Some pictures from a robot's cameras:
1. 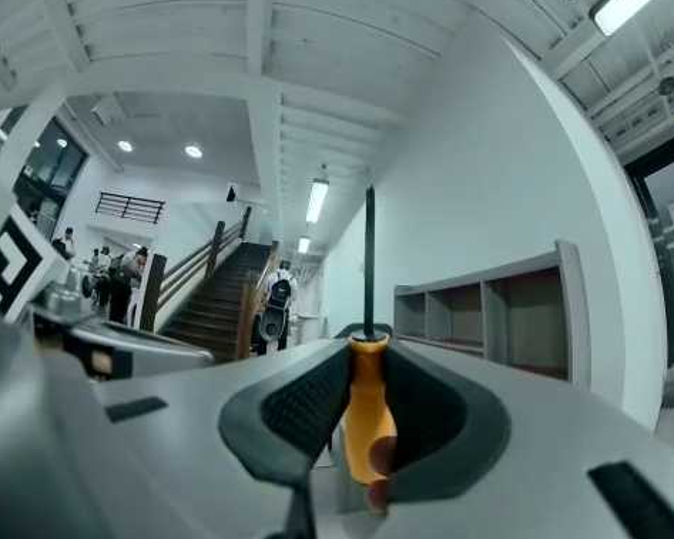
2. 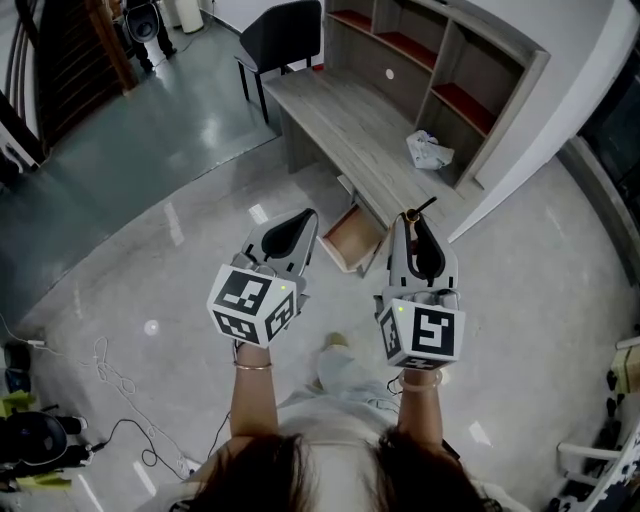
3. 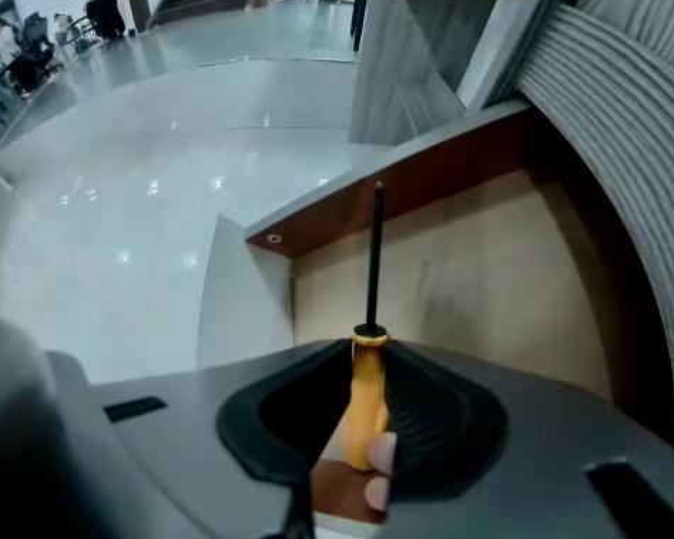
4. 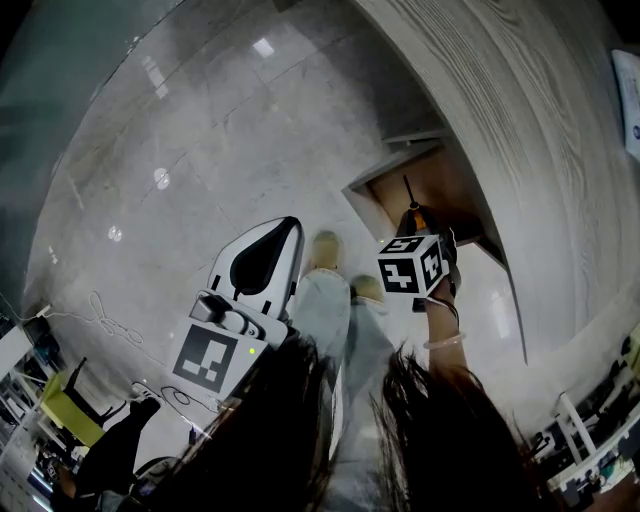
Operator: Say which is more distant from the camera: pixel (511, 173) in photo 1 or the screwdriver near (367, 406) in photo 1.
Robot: Pixel (511, 173) in photo 1.
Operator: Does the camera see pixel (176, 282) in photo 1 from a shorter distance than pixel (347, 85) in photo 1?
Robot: No.
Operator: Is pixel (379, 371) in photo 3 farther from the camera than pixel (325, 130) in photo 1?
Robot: No.
